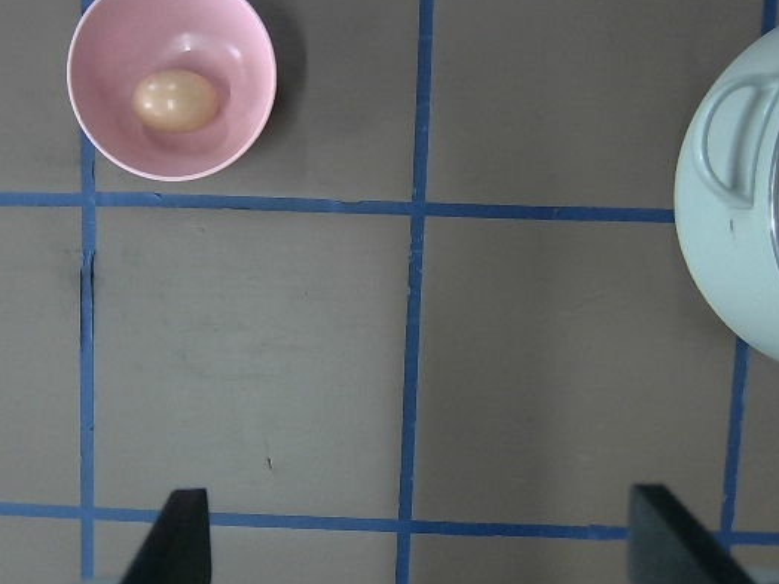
Measured against the claw, the egg lies left.
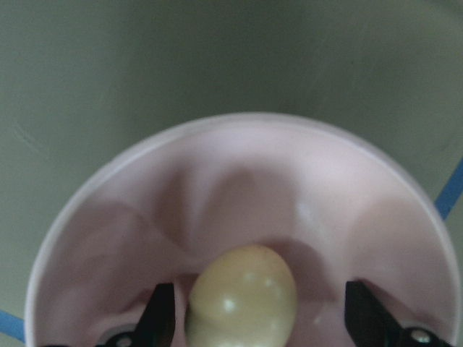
Measured against the claw, the pink bowl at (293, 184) lies right.
